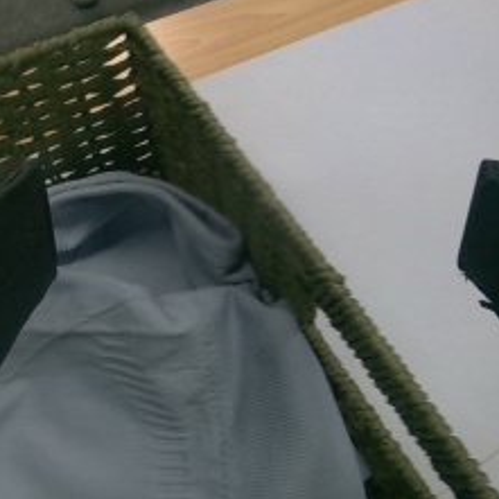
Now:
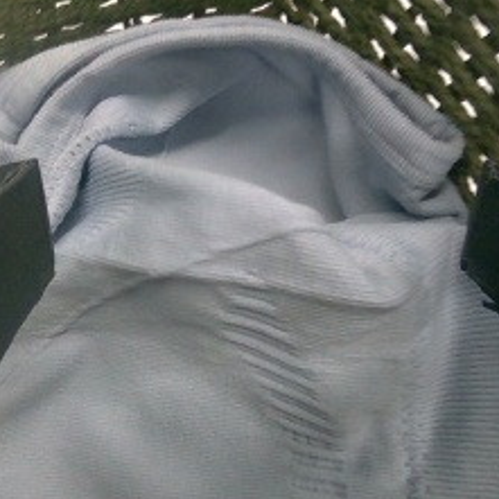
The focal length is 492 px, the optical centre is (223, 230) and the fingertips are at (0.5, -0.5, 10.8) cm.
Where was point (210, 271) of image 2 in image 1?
[88, 327]
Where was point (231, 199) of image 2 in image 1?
[97, 285]
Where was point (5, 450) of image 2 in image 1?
out of view
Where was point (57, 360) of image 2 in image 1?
[9, 397]
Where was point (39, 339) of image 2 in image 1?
out of view
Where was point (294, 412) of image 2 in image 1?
[149, 409]
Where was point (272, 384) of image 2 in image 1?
[134, 393]
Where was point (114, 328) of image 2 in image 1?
[41, 371]
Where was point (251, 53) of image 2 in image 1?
[125, 194]
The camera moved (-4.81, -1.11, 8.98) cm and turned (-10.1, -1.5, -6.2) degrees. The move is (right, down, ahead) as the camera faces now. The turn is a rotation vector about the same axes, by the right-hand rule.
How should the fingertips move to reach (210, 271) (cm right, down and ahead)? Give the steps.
Same point in image 1: (88, 327)
Lens distortion: small
Without the rotation = (88, 327) rotated by (10.1, 1.5, 6.2) degrees = (99, 225)
Parallax in x = 99 - 210 = -111 px
Pixels from centre = 99 - 223 = -124 px
Depth = (focal length * move right - pixels from centre * move ahead) / parallax = (492 * (-4.81) - (-124) * 8.98) / (-111) = (-2366.52 - (-1113.52)) / (-111) = -1253 / (-111) = 11.3 cm
Right of the camera = (x - centre x) * depth / focal length = (210 - 223) * 11.3 / 492 = -0.3 cm
Down from the camera = (y - centre y) * depth / focal length = (271 - 230) * 11.3 / 492 = 0.9 cm
From the fingertips = (right, down, depth) - fingertips = (-0.3, 0.9, 11.3) - (0.5, -0.5, 10.8) = (-0.8, 1.4, 0.5) cm
Between the fingers? maybe
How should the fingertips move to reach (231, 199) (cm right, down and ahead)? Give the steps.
Same point in image 1: (97, 285)
Lens distortion: small
Without the rotation = (97, 285) rotated by (10.1, 1.5, 6.2) degrees = (110, 185)
Parallax in x = 110 - 231 = -121 px
Pixels from centre = 110 - 223 = -113 px
Depth = (focal length * move right - pixels from centre * move ahead) / parallax = (492 * (-4.81) - (-113) * 8.98) / (-121) = (-2366.52 - (-1014.74)) / (-121) = -1351.78 / (-121) = 11.2 cm
Right of the camera = (x - centre x) * depth / focal length = (231 - 223) * 11.2 / 492 = 0.2 cm
Down from the camera = (y - centre y) * depth / focal length = (199 - 230) * 11.2 / 492 = -0.7 cm
From the fingertips = (right, down, depth) - fingertips = (0.2, -0.7, 11.2) - (0.5, -0.5, 10.8) = (-0.3, -0.2, 0.4) cm
Between the fingers? yes
